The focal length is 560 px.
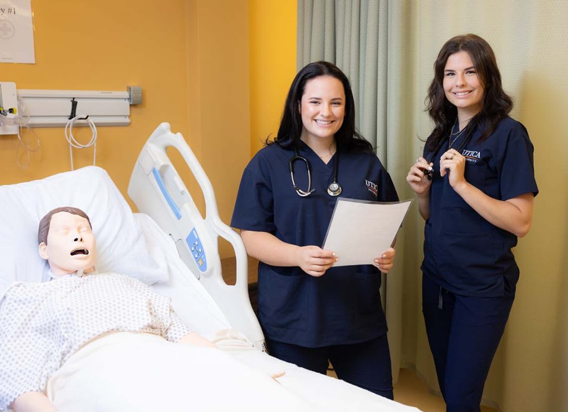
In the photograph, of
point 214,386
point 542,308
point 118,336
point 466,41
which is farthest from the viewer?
point 542,308

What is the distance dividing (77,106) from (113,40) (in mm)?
370

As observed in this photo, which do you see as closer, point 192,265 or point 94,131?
point 192,265

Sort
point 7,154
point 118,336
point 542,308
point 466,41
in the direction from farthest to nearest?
point 7,154
point 542,308
point 466,41
point 118,336

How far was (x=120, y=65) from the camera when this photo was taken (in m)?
2.67

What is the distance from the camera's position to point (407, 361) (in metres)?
2.51

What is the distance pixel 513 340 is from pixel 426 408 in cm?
50

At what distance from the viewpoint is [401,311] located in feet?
7.86

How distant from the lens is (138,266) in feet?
5.96

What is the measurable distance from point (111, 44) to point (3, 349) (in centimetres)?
170

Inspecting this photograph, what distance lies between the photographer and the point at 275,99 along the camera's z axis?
333 centimetres

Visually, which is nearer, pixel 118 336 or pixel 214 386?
pixel 214 386

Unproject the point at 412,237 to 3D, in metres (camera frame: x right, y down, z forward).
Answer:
(0.54, 0.13, 2.35)

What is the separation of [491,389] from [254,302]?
1113mm

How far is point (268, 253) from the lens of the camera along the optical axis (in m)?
1.59

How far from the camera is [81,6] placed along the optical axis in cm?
251

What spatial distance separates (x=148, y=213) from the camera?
6.81 feet

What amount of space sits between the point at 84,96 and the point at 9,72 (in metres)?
0.32

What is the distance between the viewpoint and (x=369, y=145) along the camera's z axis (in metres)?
1.77

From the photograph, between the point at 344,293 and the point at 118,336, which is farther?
the point at 344,293

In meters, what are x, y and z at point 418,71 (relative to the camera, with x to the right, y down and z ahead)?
(0.55, -0.55, 2.26)

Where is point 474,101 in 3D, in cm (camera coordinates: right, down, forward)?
(57, -31, 165)

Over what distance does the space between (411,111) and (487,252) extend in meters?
0.86
